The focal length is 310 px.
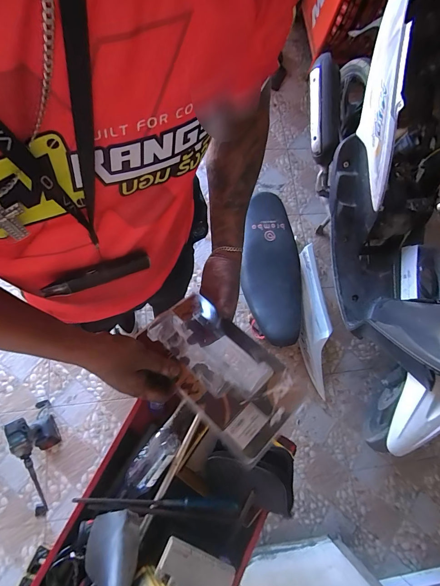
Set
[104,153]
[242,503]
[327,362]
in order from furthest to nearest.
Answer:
[327,362] > [242,503] > [104,153]

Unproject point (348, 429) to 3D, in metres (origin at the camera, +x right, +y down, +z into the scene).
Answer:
(0.551, 0.584, 1.314)

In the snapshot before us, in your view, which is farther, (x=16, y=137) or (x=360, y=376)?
(x=360, y=376)

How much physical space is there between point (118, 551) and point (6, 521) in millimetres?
972

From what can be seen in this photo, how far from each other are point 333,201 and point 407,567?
145.9 cm

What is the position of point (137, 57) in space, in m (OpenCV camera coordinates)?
(-0.053, -0.151, 0.198)

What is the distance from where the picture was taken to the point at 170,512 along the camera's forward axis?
56.1 cm

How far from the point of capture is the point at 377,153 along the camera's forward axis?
1.011m

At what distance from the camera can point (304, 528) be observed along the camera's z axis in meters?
1.223

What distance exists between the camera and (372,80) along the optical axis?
100.3 cm

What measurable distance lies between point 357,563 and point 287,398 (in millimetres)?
1073

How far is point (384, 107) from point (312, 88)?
17.06 inches

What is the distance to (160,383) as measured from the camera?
417 mm

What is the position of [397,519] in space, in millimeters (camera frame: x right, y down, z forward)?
(722, 924, 1251)

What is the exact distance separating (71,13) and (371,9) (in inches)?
72.07

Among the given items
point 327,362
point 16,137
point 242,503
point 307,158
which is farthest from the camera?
point 307,158

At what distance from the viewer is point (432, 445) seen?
132.5 centimetres

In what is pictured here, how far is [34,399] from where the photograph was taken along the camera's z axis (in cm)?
124.0

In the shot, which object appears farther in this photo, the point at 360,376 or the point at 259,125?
the point at 360,376

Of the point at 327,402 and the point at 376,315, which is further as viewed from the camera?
the point at 327,402

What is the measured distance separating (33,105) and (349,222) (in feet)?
3.897

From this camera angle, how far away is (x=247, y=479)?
0.537 metres

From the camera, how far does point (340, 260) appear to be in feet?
4.080
